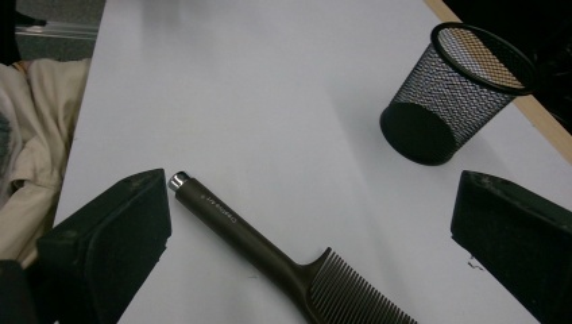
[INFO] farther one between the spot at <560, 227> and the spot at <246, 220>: spot at <246, 220>
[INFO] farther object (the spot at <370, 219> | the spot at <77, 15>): spot at <77, 15>
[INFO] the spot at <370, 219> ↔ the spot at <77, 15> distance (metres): 1.790
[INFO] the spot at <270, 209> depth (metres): 0.221
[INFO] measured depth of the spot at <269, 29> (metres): 0.370
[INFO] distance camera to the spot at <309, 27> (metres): 0.391
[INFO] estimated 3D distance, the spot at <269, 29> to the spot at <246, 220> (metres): 0.263
